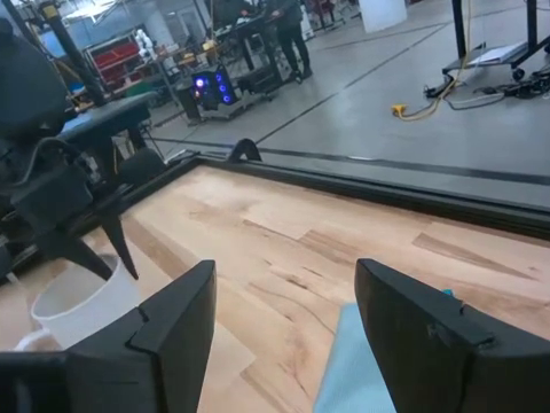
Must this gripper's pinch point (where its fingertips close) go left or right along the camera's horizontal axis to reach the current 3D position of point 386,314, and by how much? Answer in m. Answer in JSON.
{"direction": "right", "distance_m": 0.023}

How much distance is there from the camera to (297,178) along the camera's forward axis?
56.3 centimetres

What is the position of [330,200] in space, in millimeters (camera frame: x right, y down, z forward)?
(72, -8, 494)

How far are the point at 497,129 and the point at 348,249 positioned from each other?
240.3cm

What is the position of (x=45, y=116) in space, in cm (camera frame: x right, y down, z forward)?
(-16.6, -6.5, 25.5)

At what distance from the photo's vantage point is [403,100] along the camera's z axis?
3.339 meters

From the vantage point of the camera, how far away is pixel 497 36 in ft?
11.198

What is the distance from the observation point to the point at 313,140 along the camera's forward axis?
327.3 centimetres

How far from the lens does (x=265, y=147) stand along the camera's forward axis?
3.549 metres

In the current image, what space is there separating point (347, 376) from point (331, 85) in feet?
15.159

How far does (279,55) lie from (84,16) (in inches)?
102.27

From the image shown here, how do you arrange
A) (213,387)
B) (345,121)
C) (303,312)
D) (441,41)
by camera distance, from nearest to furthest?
(213,387) → (303,312) → (345,121) → (441,41)

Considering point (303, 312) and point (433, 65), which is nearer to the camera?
point (303, 312)

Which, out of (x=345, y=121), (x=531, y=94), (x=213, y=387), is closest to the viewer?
(x=213, y=387)

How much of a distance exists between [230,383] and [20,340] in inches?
13.26

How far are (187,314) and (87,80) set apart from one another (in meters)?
1.600

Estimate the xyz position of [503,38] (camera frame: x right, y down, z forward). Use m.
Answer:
(1.956, -1.442, 3.308)

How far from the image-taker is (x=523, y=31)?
10.737ft

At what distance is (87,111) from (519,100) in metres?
2.662

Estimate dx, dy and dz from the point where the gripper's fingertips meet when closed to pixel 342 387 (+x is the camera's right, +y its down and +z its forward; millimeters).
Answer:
(42, 102, 141)

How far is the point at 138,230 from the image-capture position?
2.059ft

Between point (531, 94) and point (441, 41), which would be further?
point (441, 41)

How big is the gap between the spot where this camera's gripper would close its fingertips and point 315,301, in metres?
0.248

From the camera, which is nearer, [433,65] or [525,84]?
[525,84]

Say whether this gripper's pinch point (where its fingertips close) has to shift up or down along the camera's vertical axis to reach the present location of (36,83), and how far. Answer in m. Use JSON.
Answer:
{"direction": "up", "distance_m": 0.107}

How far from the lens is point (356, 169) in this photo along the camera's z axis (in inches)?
99.78

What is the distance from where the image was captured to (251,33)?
481.2cm
